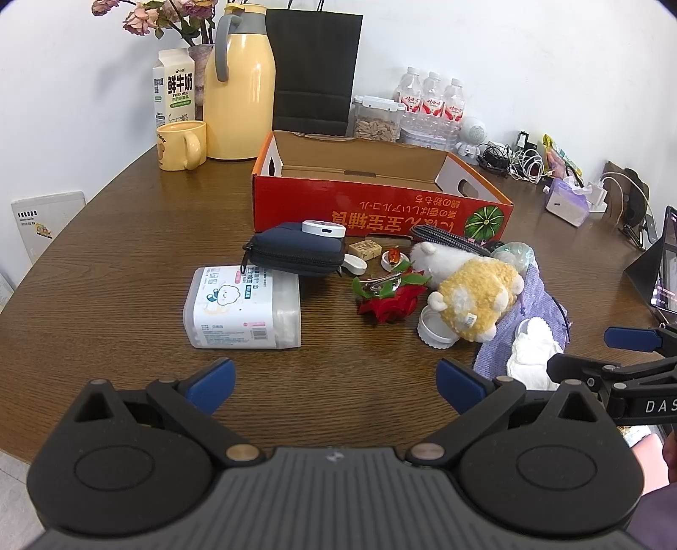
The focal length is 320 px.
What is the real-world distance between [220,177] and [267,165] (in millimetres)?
138

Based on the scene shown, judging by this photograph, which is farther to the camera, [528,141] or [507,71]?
[528,141]

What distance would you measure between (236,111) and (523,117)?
835 mm

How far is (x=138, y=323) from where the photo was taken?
234mm

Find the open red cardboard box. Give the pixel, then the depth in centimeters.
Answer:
(381, 212), 35.2 centimeters

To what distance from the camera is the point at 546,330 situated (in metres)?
0.251

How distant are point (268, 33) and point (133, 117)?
445 millimetres

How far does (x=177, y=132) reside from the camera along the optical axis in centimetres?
44.7

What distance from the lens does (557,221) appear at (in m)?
0.567

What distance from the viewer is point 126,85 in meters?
0.588

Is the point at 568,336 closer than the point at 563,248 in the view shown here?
Yes

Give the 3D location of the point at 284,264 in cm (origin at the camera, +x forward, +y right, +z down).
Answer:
(21.9, -3.7, -1.3)

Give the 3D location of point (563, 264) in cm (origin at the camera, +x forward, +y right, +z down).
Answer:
(41.6, 36.6, -3.0)

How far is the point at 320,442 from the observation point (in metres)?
0.183

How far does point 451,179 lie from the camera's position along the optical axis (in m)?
0.516

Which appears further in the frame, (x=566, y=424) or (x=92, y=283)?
(x=92, y=283)

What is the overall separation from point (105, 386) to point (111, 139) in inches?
37.21

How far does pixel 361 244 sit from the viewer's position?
0.341 m
